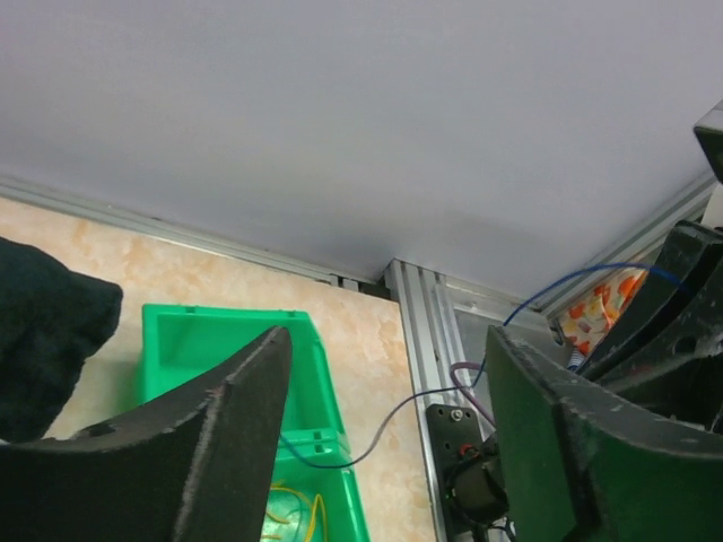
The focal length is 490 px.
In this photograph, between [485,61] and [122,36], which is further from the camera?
[485,61]

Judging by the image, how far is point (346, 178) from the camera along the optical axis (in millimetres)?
574

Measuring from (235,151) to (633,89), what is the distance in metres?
0.43

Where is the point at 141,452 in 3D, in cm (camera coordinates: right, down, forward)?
(-2.7, 2.2, 6.1)

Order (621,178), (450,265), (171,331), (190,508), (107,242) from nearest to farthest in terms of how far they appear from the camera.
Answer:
1. (190,508)
2. (171,331)
3. (107,242)
4. (621,178)
5. (450,265)

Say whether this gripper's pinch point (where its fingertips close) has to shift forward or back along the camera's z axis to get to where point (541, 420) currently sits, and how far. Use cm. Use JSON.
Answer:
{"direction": "back", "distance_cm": 5.7}

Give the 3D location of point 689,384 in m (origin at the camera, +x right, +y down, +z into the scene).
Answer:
(0.145, 0.050, 0.207)

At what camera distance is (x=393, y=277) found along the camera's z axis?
0.68 meters

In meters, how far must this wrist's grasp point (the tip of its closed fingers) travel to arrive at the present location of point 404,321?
0.49

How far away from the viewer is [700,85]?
51.1 cm

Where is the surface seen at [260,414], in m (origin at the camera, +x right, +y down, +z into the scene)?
(-0.023, 0.033, 0.114)

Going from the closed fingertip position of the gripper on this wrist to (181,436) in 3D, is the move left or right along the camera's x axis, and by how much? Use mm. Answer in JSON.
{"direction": "left", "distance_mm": 34}

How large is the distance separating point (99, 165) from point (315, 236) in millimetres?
255

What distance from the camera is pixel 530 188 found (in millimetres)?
611

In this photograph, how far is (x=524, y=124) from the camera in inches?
21.08

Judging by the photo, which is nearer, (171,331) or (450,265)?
(171,331)

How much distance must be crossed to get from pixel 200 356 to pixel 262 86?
0.859 feet

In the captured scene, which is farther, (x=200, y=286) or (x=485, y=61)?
(x=200, y=286)

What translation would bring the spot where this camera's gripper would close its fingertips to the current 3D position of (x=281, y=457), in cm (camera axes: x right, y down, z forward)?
(-6.7, 11.9, 21.5)

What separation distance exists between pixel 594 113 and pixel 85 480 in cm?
59.4

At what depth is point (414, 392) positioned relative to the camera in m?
0.57

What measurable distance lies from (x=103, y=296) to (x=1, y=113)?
25.6 cm

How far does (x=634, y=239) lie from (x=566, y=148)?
0.21m

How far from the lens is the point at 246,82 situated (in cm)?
47.2

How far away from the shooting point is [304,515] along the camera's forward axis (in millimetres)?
418

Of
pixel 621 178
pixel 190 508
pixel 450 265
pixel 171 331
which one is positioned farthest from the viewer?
pixel 450 265

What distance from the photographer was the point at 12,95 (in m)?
0.46
